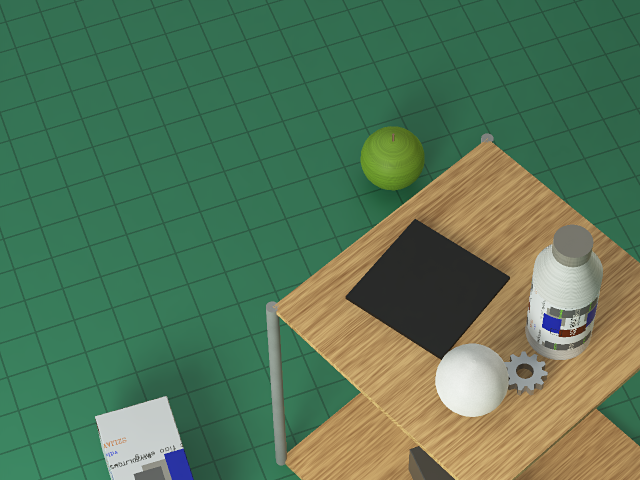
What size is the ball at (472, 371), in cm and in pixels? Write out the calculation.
Real size: about 5.5 cm
Edges: (472, 344), (472, 416)
Size in pixels = 416 - 344 = 72 px
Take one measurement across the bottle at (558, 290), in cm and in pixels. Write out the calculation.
Real size: about 5.2 cm
Edges: (531, 286), (598, 297)
Size in pixels = sqrt((598 - 531)^2 + (297 - 286)^2) = 68 px
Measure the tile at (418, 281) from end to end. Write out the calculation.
Real size: about 9.6 cm
Edges: (380, 257), (476, 318)
Size in pixels = sqrt((476 - 380)^2 + (318 - 257)^2) = 114 px
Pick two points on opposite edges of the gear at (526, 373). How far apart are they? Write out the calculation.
Real size: about 3.6 cm
Edges: (523, 352), (530, 395)
Size in pixels = sqrt((530 - 523)^2 + (395 - 352)^2) = 44 px
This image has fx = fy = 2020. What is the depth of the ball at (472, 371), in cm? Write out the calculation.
Depth = focal length * real size / size in pixels = 2020 * 5.5 / 72 = 154.3 cm
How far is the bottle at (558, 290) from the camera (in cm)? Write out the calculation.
Depth = focal length * real size / size in pixels = 2020 * 5.2 / 68 = 154.5 cm
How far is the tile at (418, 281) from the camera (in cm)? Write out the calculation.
Depth = focal length * real size / size in pixels = 2020 * 9.6 / 114 = 170.1 cm
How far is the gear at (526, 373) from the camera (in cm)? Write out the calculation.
Depth = focal length * real size / size in pixels = 2020 * 3.6 / 44 = 165.3 cm
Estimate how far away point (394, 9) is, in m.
2.161
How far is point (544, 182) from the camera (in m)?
2.032
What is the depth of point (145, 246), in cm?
199.5
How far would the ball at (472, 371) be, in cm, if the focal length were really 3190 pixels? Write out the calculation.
Depth = focal length * real size / size in pixels = 3190 * 5.5 / 72 = 243.7 cm
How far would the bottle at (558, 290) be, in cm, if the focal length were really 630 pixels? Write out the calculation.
Depth = focal length * real size / size in pixels = 630 * 5.2 / 68 = 48.2 cm
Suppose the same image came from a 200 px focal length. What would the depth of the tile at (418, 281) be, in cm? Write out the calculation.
Depth = focal length * real size / size in pixels = 200 * 9.6 / 114 = 16.8 cm
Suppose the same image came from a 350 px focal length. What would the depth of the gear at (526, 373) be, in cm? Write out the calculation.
Depth = focal length * real size / size in pixels = 350 * 3.6 / 44 = 28.6 cm
